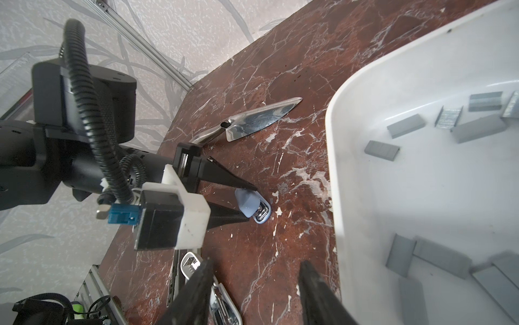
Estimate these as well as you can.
[request] With respect to the metal trowel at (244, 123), is the white tray at (442, 194) on the right or the left as seen in the photo?
[reply] Right
[request] Which way, closer to the camera or farther from it, must the metal trowel be carried to arrive at the white tray at (442, 194)?
[reply] Closer
[request] Moving the metal trowel toward the white tray at (442, 194): up or down, as seen in the picture?
[reply] Down
